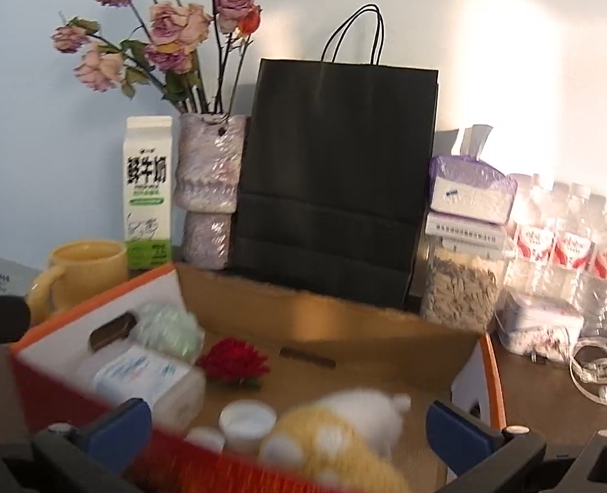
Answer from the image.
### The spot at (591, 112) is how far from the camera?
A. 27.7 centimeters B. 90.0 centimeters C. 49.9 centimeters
C. 49.9 centimeters

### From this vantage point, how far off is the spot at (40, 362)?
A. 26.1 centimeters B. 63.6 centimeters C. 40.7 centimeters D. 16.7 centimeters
A. 26.1 centimeters

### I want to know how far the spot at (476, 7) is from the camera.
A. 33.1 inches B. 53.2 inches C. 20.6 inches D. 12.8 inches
C. 20.6 inches

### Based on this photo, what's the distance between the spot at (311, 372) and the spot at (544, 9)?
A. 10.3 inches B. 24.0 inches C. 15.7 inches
B. 24.0 inches

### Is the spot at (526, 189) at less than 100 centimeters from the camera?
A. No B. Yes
B. Yes

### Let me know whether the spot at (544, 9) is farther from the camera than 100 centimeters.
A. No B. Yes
A. No

